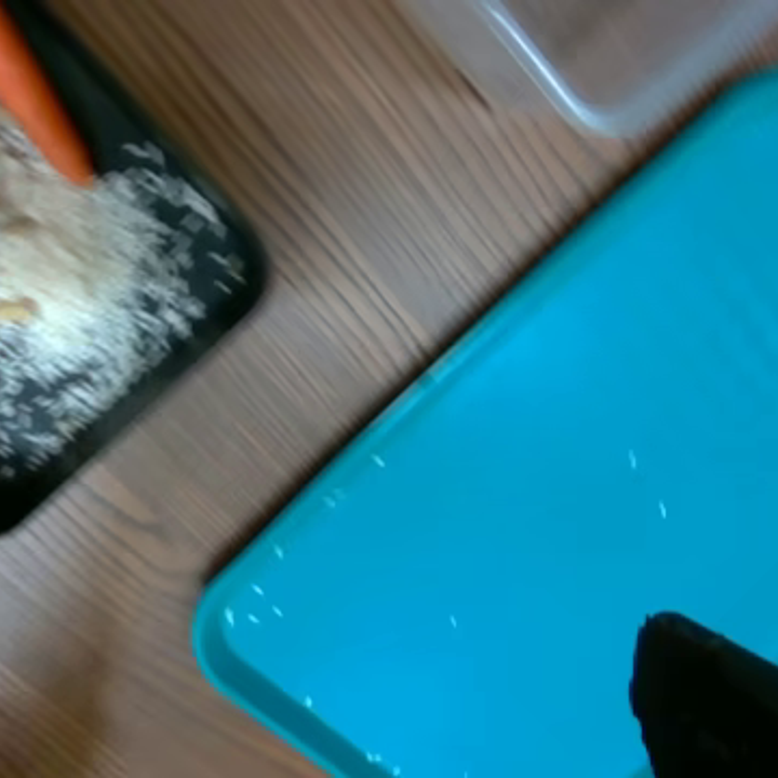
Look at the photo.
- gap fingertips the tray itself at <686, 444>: 33.5 centimetres
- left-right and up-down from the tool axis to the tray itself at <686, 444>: right: 20.0 centimetres, then down: 11.3 centimetres
